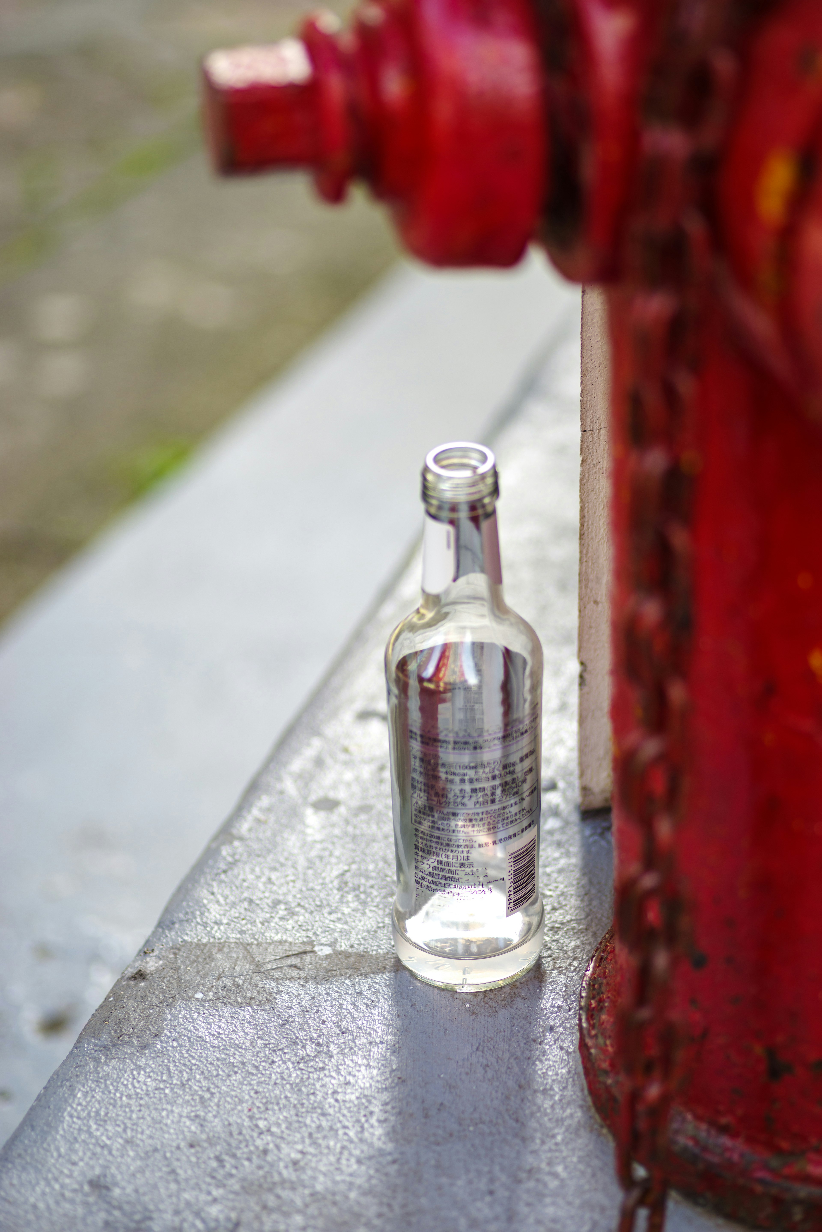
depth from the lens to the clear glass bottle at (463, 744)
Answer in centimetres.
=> The depth is 68.1 centimetres.
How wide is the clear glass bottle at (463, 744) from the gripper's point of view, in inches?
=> The clear glass bottle at (463, 744): about 2.1 inches.
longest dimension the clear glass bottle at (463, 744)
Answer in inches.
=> About 7.9 inches.
